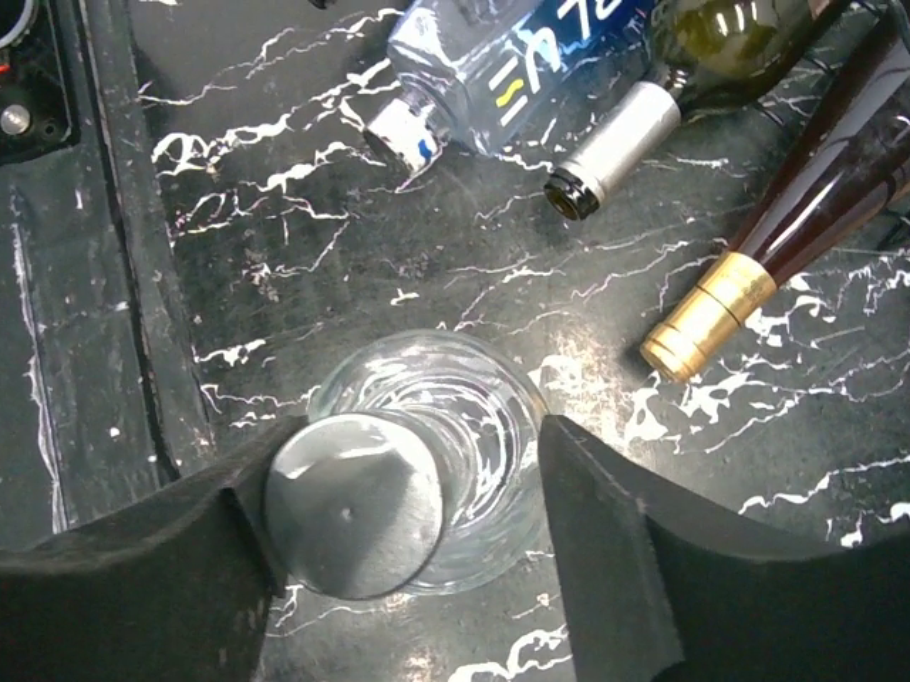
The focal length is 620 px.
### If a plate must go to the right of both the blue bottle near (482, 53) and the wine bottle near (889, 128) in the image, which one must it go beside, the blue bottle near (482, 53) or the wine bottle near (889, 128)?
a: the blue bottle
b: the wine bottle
b

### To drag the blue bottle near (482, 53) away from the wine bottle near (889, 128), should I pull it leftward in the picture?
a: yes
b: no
a

